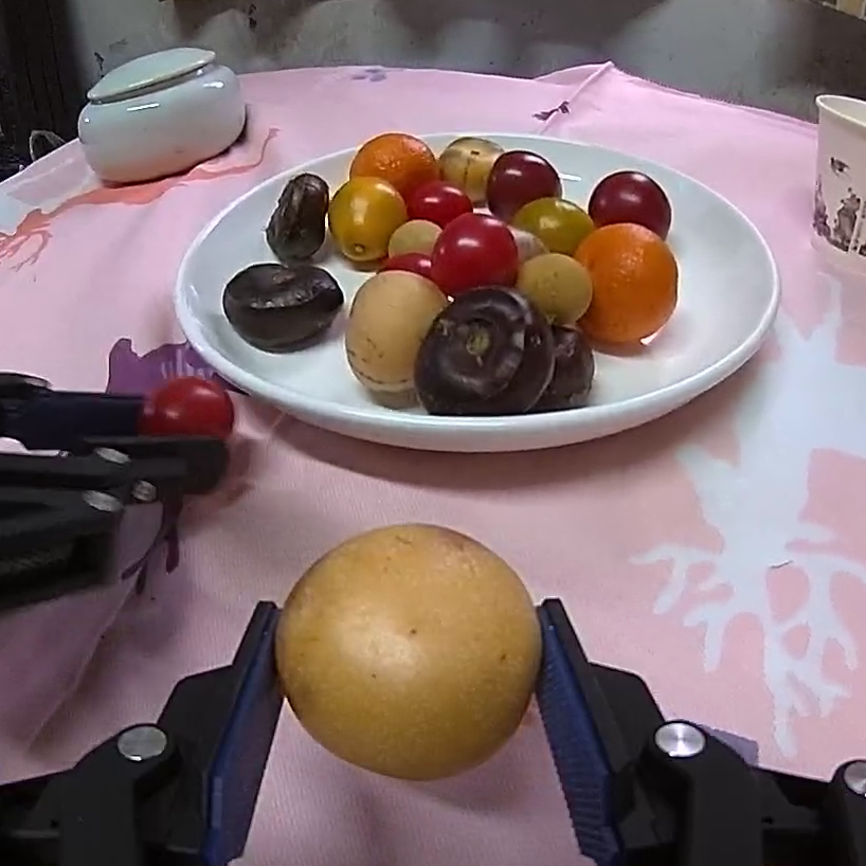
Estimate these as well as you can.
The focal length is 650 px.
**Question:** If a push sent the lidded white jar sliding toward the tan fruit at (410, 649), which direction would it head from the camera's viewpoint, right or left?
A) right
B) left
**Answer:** A

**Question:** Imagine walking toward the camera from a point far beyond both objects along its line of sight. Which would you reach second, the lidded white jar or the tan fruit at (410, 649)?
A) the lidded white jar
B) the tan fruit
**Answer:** B

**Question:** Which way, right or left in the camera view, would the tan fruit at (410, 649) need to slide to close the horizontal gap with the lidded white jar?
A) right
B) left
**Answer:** B

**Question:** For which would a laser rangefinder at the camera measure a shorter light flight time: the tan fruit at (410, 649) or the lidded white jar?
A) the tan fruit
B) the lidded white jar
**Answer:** A

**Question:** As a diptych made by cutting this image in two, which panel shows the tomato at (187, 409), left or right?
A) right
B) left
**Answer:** B

